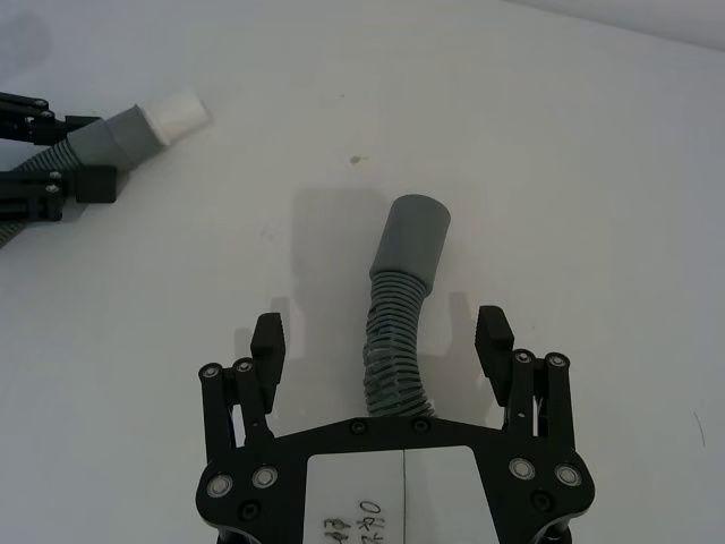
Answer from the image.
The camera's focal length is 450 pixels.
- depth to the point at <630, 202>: 8 in.
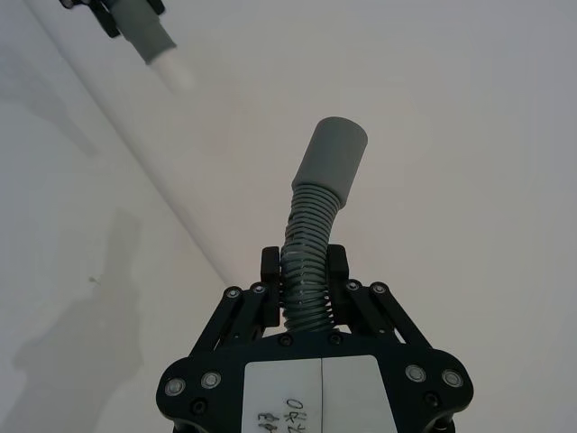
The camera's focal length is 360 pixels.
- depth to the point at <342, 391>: 4 in.
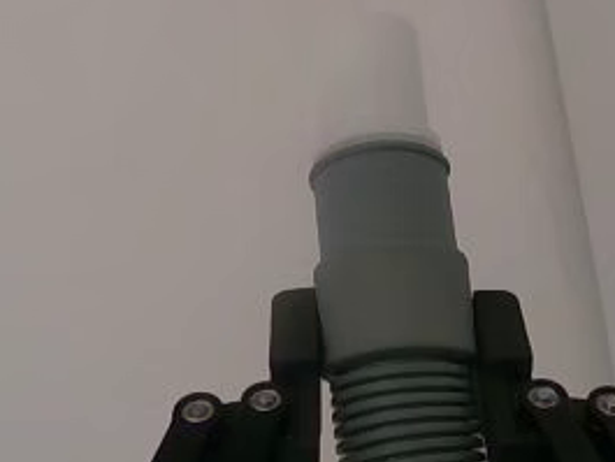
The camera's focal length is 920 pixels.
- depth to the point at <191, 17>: 17 in.
